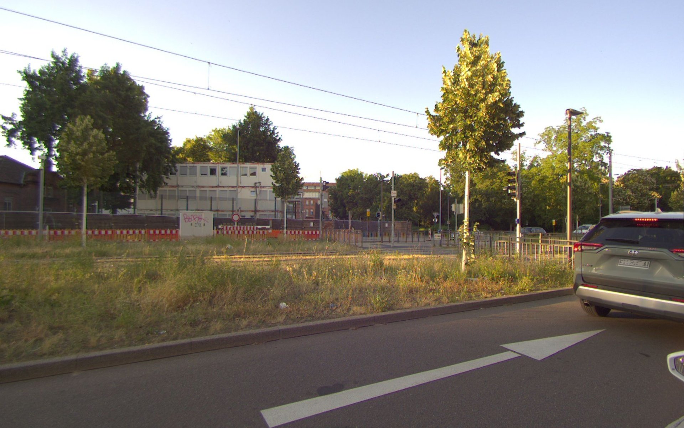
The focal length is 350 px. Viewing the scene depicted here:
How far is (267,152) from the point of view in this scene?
5391 cm

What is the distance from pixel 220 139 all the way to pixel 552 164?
6363cm

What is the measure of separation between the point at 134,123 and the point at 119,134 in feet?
11.3

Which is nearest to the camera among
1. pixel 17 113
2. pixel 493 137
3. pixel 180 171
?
pixel 493 137

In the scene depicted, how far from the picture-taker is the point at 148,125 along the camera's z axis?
33.8m

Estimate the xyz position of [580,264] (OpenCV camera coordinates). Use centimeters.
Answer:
(348, 68, 517)

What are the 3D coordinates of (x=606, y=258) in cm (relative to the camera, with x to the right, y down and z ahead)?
(368, 56, 492)

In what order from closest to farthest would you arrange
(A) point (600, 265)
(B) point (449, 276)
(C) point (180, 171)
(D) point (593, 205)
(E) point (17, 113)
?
(A) point (600, 265), (B) point (449, 276), (E) point (17, 113), (C) point (180, 171), (D) point (593, 205)

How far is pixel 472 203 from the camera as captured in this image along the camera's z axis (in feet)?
207

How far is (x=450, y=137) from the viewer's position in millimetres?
9454

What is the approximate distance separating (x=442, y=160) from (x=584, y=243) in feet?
17.1

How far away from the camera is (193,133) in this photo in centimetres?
6436

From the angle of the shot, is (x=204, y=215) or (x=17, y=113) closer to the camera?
(x=204, y=215)

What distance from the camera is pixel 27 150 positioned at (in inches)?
1399

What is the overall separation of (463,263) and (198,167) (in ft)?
133

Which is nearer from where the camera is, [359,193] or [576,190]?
[576,190]

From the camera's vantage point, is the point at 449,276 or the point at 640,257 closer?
the point at 640,257

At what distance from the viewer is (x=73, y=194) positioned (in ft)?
151

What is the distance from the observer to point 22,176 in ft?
159

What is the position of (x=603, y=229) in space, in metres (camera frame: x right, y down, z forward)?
(3.73, 0.17, 5.05)

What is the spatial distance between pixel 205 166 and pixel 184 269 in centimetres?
3944

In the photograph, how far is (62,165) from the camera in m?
16.5

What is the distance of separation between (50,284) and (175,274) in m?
2.49
